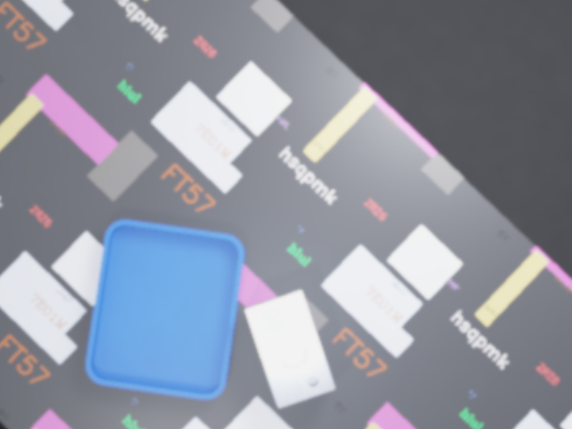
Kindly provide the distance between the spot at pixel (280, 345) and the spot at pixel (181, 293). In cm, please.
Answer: 14.7
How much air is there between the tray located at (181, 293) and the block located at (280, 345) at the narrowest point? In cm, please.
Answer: 1.1
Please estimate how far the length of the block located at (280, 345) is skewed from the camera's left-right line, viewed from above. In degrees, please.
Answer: 71
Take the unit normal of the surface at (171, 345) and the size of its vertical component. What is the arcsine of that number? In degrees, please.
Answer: 90
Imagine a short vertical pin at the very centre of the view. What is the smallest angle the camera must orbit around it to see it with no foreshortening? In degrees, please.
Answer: 86
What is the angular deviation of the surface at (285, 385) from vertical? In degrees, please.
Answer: 90
